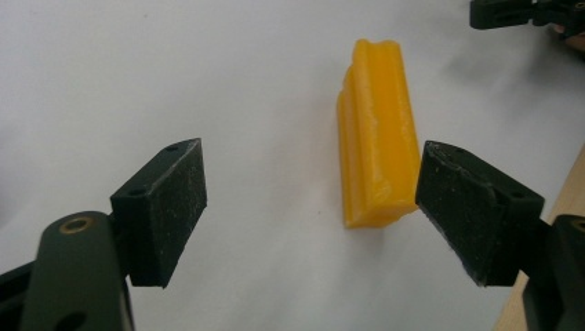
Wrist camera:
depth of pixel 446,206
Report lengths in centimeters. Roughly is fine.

I'd estimate 9 centimeters.

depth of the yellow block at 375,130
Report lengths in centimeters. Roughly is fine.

I'd estimate 16 centimeters.

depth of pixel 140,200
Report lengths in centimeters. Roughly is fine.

I'd estimate 7 centimeters.

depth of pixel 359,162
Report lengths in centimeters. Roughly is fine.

I'd estimate 18 centimeters.

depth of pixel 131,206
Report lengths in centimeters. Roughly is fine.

I'd estimate 7 centimeters.

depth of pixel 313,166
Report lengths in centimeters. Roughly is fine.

I'd estimate 23 centimeters.

